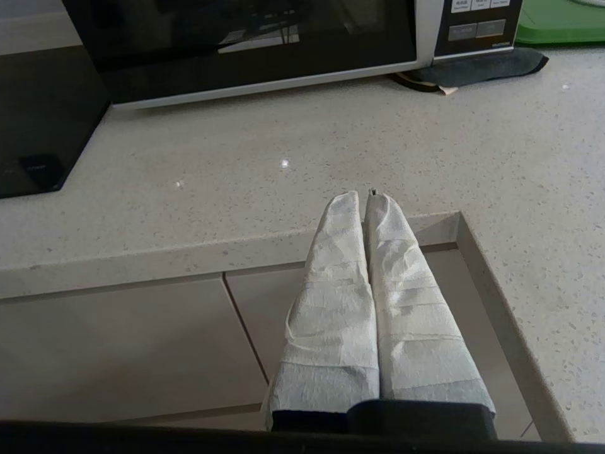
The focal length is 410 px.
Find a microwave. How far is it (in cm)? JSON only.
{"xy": [180, 51], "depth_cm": 44.3}
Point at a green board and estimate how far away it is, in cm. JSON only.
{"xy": [558, 21], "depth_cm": 56.2}
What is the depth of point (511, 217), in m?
0.335
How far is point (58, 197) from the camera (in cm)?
40.9
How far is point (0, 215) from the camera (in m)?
0.399
